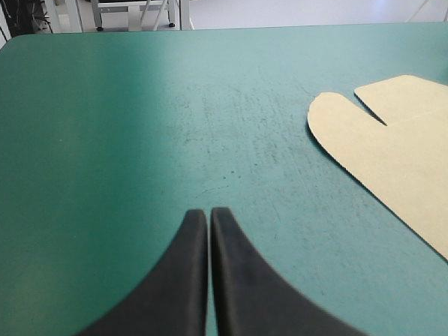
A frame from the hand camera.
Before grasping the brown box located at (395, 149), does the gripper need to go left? No
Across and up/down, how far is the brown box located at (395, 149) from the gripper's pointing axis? Right: 225 mm, down: 96 mm
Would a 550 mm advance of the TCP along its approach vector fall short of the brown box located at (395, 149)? No
